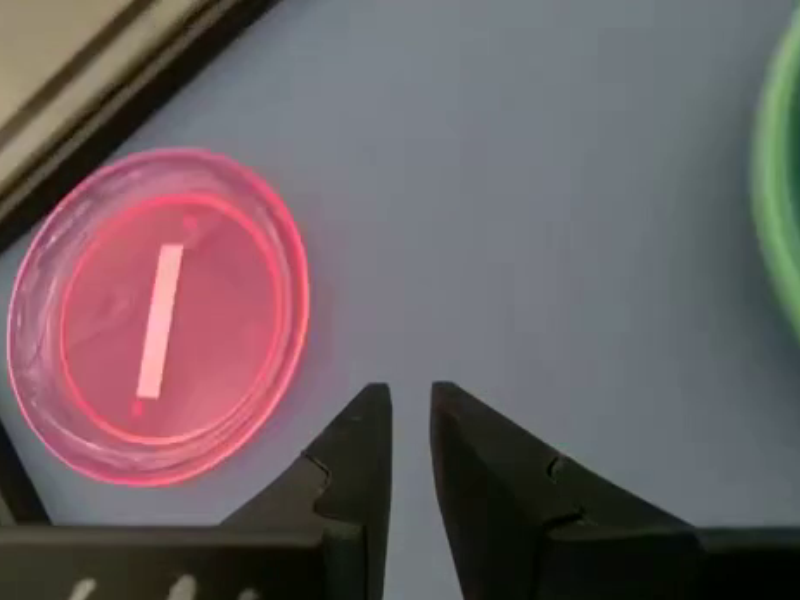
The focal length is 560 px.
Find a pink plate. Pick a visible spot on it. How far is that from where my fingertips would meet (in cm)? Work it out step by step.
Where the fingertips would meet: pixel (405, 415), depth: about 11.0 cm
Pink plate: pixel (158, 319), depth: about 26.9 cm
Forward = object depth - fingertip depth = 26.9 - 11.0 = 15.9 cm
Right of the fingertips: about -10.4 cm
Down from the fingertips: about -1.8 cm
Straight-line distance = sqrt(forward^2 + right^2 + down^2) = sqrt(15.9^2 + (-10.4)^2 + (-1.8)^2) = 19.1 cm
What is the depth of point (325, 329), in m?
0.249
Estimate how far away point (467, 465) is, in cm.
7.9
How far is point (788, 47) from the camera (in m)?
0.186
